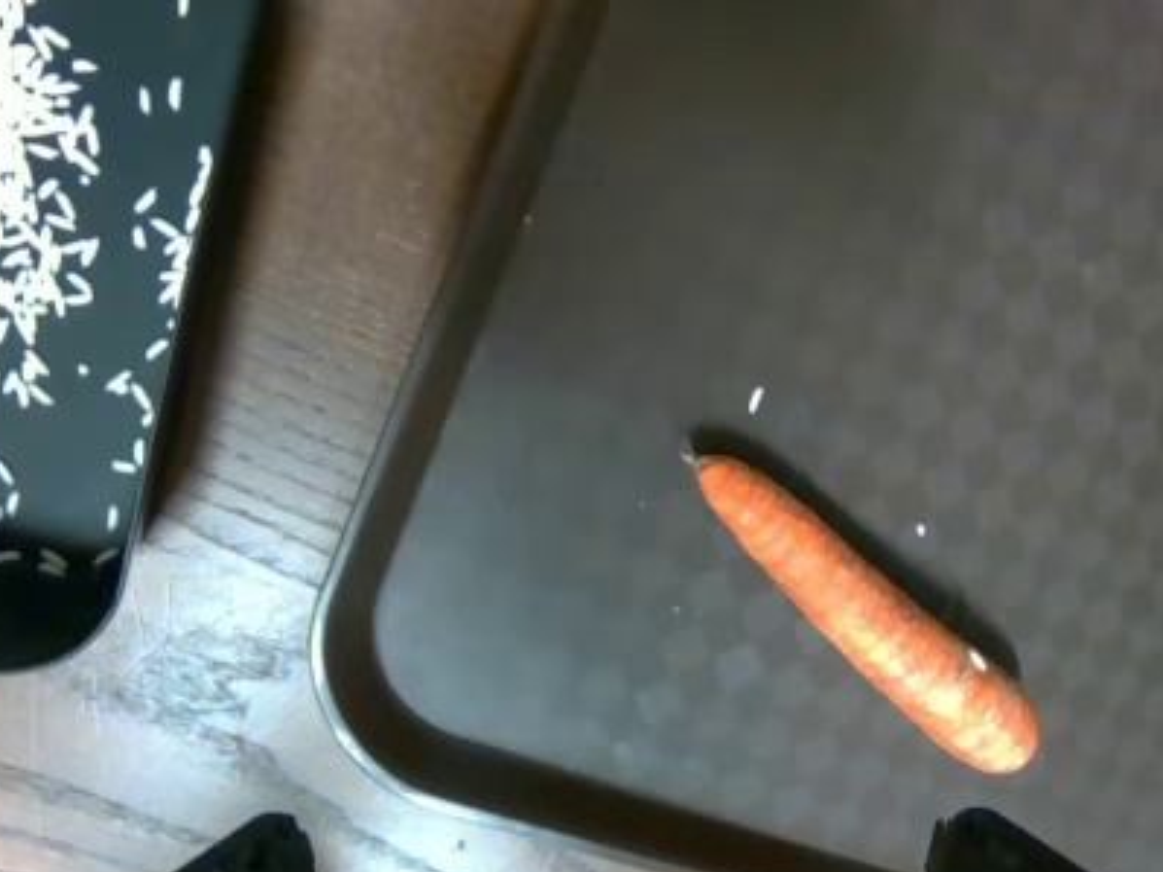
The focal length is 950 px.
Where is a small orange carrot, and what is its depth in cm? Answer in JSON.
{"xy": [954, 695], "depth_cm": 25.9}
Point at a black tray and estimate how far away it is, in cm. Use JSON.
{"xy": [1106, 275], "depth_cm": 26.5}
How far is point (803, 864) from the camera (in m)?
0.293
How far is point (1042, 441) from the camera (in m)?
0.274
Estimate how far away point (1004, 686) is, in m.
0.264
